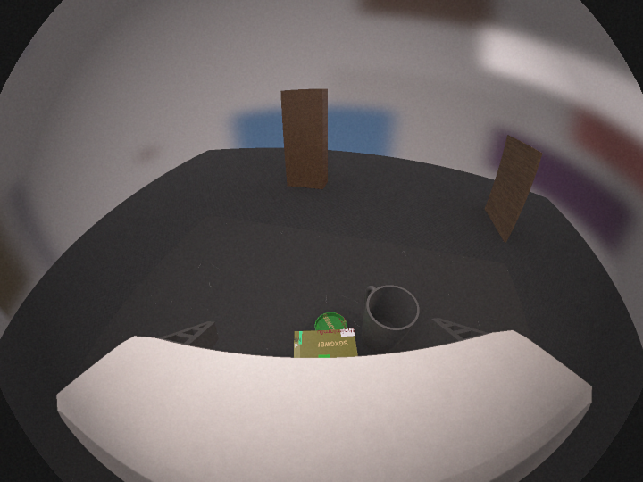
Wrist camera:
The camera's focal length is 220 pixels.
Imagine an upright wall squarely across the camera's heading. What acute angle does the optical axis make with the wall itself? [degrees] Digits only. 51
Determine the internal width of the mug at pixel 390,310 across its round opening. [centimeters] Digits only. 8.6
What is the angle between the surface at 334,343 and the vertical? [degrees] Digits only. 90
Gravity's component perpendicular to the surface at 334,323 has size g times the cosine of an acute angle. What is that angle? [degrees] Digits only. 0
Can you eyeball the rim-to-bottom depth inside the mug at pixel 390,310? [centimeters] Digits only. 10.6
